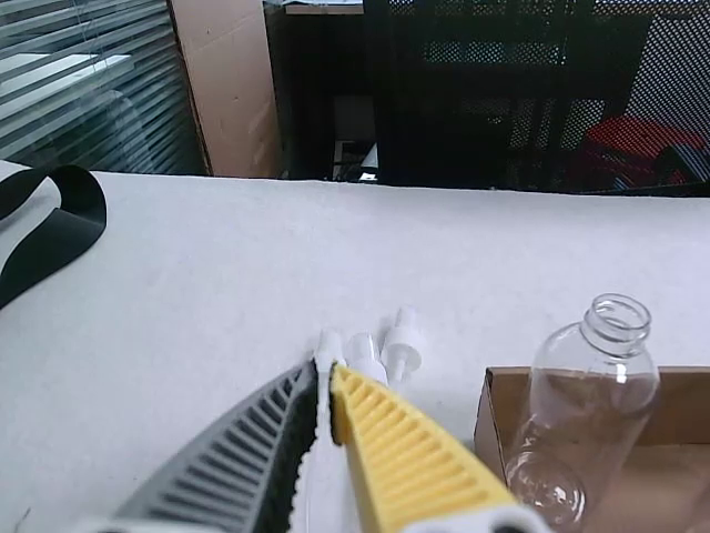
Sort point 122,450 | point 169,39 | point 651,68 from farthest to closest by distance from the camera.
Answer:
point 169,39 → point 651,68 → point 122,450

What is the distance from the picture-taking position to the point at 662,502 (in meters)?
0.23

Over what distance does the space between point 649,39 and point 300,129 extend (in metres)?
1.43

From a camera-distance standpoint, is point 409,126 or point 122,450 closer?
point 122,450

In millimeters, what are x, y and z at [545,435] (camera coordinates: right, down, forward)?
(78, 68, 206)

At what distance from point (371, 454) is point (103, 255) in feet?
1.25

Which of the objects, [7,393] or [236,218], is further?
[236,218]

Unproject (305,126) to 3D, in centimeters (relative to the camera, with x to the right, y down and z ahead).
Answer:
(-18.8, -53.5, 187.8)

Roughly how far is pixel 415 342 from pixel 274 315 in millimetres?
100

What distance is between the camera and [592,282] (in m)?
0.36

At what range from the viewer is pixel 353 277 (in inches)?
14.97

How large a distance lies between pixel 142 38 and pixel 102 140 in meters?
0.23

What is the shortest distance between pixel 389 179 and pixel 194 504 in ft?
2.20

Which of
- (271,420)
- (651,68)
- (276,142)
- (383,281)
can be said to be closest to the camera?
(271,420)

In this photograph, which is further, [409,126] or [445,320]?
[409,126]

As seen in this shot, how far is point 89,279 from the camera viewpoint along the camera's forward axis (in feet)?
1.27

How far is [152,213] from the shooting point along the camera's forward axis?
46.7 centimetres

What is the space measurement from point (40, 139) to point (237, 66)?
0.60 m

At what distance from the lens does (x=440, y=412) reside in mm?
278

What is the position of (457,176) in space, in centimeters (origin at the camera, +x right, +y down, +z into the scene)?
(13.8, -12.6, 67.9)

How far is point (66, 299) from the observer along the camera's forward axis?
369 millimetres

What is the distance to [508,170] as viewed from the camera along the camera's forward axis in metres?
0.65

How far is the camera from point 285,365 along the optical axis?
310 mm
